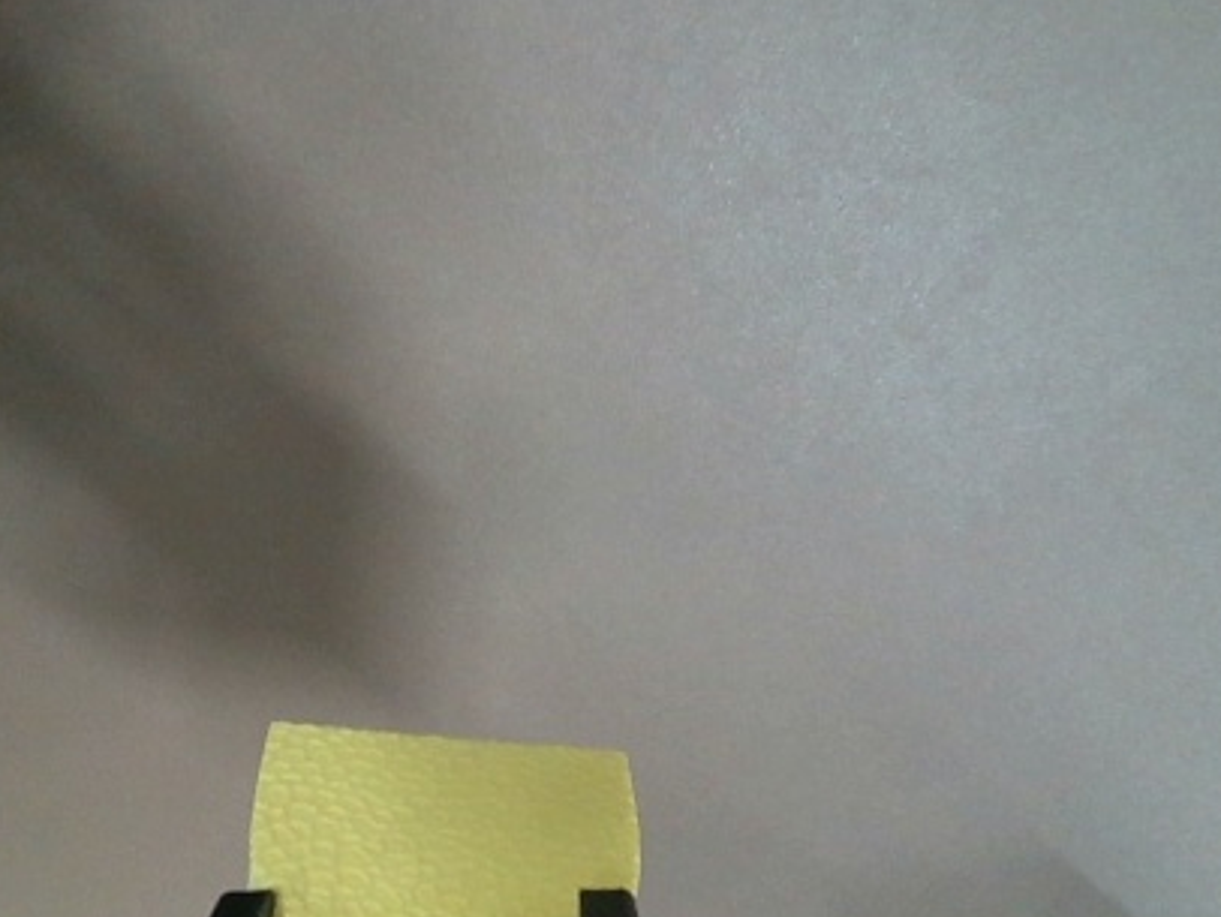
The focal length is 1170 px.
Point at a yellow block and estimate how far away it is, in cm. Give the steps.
Location: (425, 864)
Opposite edges: (253, 857), (631, 887)
Size in pixels = sqrt((631 - 253)**2 + (887 - 857)**2) = 379 px
Real size ~ 5.3 cm
Distance from the camera = focal length * real size / size in pixels = 1170 * 5.3 / 379 = 16.4 cm
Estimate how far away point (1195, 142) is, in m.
0.26
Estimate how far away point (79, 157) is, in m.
0.26
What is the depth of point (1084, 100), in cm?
25.4
